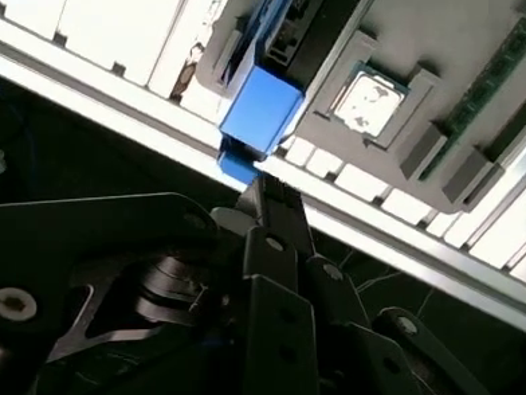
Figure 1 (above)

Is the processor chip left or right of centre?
Right
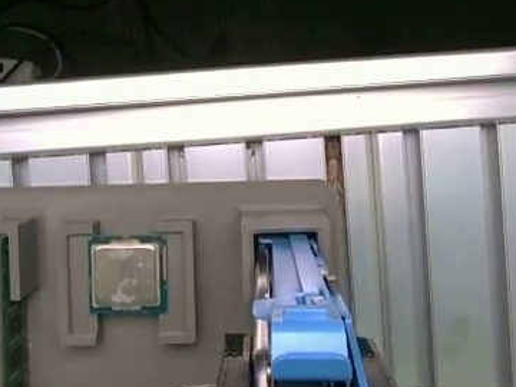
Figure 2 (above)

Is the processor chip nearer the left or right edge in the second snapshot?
Left
